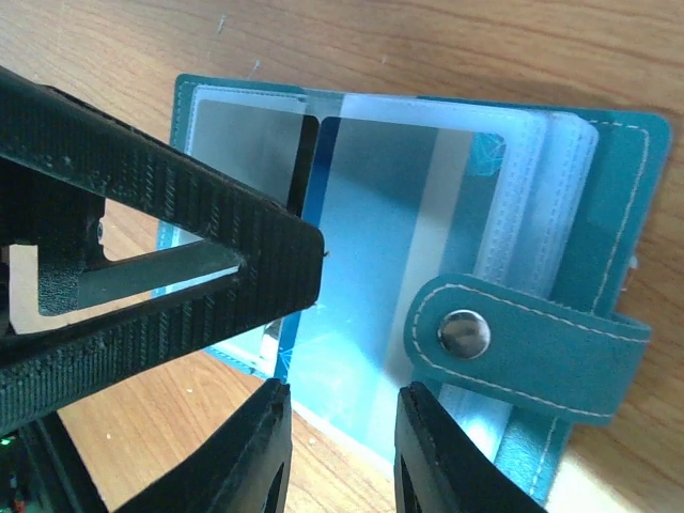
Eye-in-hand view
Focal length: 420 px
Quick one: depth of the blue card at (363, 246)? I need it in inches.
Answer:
4.4in
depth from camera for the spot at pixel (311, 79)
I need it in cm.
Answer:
14.3cm
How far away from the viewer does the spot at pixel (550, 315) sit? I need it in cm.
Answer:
8.0cm
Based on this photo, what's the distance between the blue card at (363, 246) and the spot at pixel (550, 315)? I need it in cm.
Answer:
4.9cm
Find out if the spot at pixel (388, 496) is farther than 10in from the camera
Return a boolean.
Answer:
False
